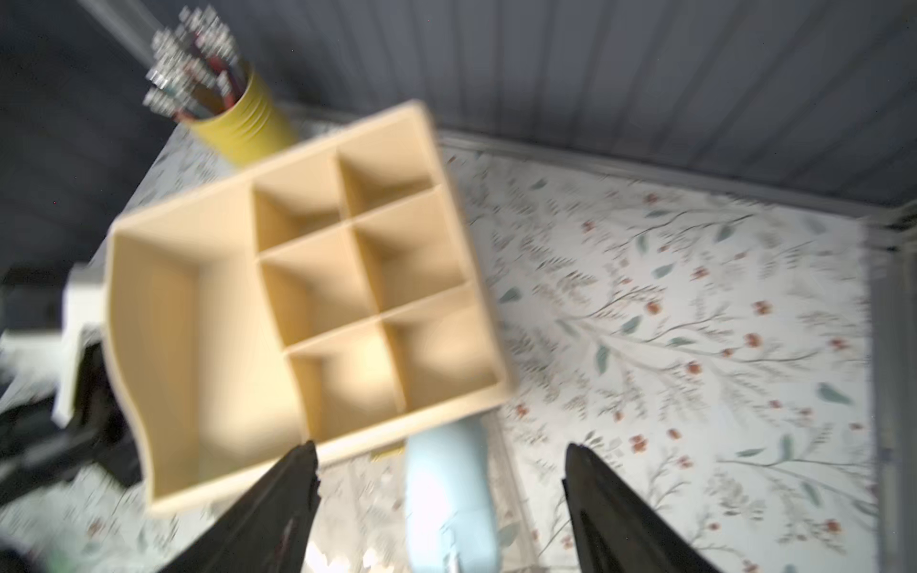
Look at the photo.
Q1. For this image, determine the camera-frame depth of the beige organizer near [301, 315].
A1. 8.0 inches

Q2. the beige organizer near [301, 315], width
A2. 8.5 inches

